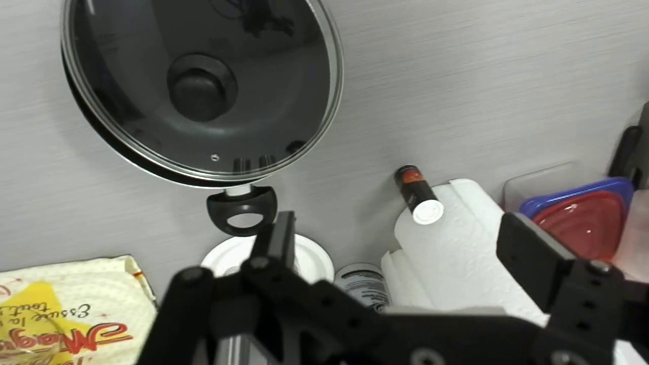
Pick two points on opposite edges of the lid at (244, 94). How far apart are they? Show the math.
True span: about 25.3 cm
Edge pixels: (72, 94), (340, 94)
Apparent span = 340 - 72 = 268 px
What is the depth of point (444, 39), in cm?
45.6
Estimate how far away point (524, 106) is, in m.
0.518
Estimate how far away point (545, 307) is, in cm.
13.2
